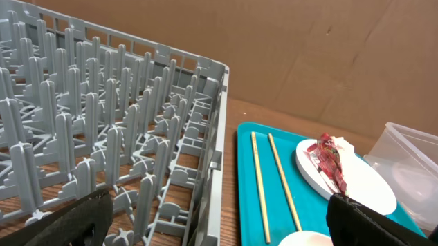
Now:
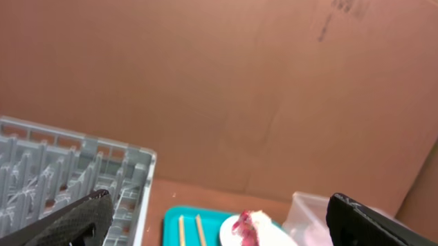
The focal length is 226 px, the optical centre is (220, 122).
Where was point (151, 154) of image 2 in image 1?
[224, 65]
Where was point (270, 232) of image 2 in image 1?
[354, 160]
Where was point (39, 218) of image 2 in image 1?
[125, 112]
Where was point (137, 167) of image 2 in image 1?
[209, 79]
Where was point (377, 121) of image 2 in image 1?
out of view
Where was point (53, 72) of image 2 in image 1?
out of view
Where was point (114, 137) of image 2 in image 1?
[185, 48]
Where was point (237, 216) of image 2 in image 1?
[314, 139]
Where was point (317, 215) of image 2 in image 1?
[412, 153]
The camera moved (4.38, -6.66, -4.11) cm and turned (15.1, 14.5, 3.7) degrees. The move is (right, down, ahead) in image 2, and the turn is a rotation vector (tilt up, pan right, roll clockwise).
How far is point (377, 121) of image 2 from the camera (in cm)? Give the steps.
Same point in image 1: out of view, so can't triangulate
Depth by eye ≈ 76.7 cm
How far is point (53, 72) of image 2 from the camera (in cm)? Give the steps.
Same point in image 1: out of view, so can't triangulate
Depth by eye ≈ 52.3 cm
